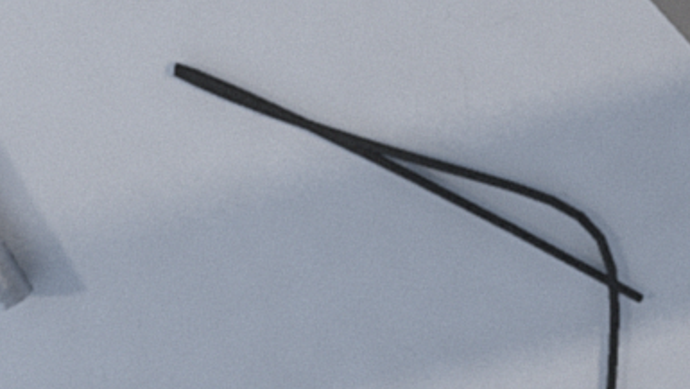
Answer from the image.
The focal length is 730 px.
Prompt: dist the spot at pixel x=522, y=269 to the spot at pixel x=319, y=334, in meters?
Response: 0.068 m

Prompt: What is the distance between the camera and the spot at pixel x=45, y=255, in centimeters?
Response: 23.3 cm

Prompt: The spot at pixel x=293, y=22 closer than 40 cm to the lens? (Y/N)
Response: Y

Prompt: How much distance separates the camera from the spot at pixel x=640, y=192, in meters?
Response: 0.205 m

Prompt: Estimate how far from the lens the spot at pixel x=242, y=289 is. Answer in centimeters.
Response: 23.2 cm

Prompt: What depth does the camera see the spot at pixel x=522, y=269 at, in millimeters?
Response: 220 mm

